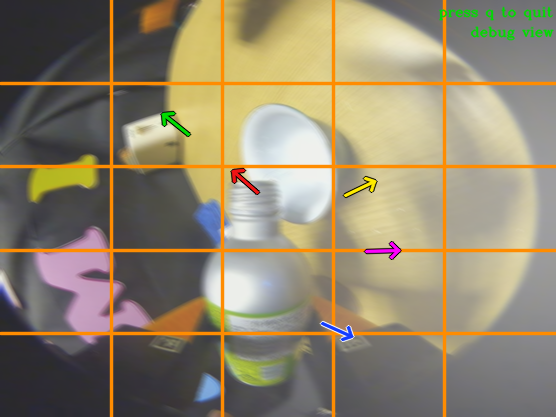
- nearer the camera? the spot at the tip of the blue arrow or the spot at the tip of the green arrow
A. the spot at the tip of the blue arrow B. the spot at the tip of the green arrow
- A. the spot at the tip of the blue arrow
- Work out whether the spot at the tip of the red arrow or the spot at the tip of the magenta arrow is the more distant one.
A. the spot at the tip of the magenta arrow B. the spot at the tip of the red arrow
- B. the spot at the tip of the red arrow
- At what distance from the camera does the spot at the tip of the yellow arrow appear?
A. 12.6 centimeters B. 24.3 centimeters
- A. 12.6 centimeters
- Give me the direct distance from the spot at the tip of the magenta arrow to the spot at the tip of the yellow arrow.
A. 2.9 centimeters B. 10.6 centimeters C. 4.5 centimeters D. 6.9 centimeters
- D. 6.9 centimeters
